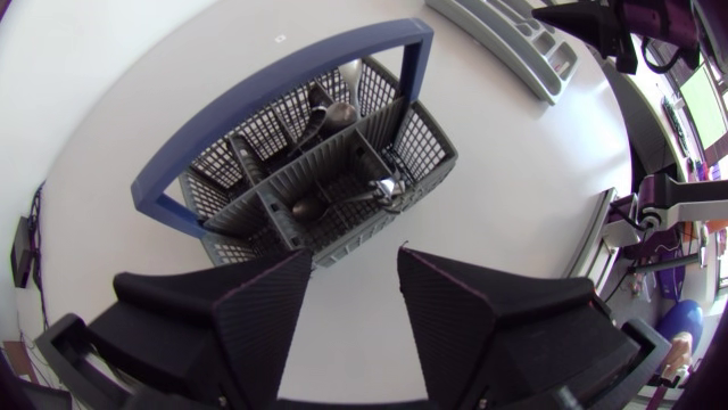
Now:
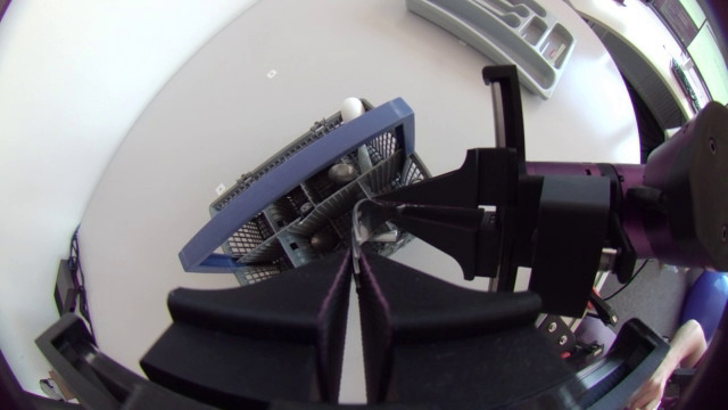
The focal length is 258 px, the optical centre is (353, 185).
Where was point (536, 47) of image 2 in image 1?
[544, 56]
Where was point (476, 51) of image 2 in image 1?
[488, 51]
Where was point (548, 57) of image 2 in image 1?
[554, 69]
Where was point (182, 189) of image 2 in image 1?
[160, 145]
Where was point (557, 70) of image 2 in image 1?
[563, 81]
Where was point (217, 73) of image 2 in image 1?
[221, 32]
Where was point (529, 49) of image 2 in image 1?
[538, 57]
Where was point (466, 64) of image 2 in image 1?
[478, 60]
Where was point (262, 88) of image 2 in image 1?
[267, 50]
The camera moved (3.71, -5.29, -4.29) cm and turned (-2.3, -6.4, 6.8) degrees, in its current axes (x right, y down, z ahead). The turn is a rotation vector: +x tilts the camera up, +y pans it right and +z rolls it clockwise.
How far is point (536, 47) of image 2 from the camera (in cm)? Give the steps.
Match in image 1: (544, 56)
Lens distortion: too large to triangulate
Depth by eye ≈ 35.5 cm
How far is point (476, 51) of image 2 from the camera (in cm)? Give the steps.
Match in image 1: (488, 51)
Lens distortion: too large to triangulate
Depth by eye ≈ 40.7 cm
